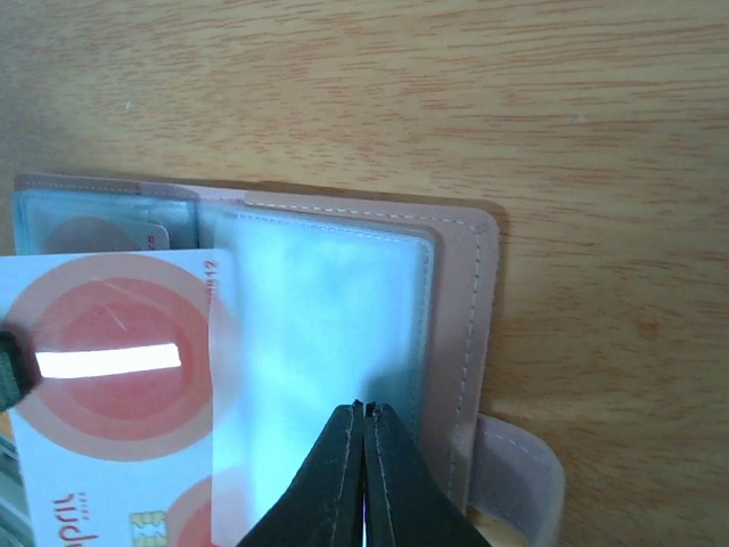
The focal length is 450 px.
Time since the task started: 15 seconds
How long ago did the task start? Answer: 15 seconds
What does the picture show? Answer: A white card with red and pink circles is held over a card holder with clear sleeves on a wooden surface, with a dark pointed gripper at the bottom edge.
What is the distance between the camera and the point at (115,377)? Answer: 10.8cm
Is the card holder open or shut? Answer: Open
For pixel (27,48) and pixel (18,269), which is farther from the camera? Answer: pixel (27,48)
